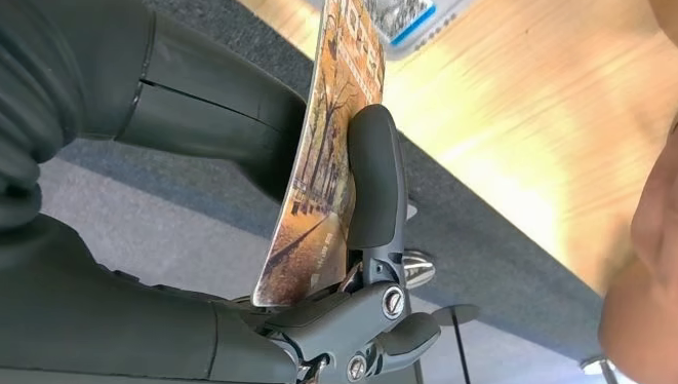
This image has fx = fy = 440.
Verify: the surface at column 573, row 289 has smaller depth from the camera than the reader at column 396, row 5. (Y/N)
N.
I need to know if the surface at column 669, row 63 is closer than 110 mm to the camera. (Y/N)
N.
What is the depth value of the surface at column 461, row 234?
Roughly 179.1 cm.
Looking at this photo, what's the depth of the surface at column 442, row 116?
Roughly 25.4 cm.
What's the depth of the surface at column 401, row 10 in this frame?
Roughly 17.9 cm.
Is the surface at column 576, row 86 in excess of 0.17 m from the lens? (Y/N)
Y.
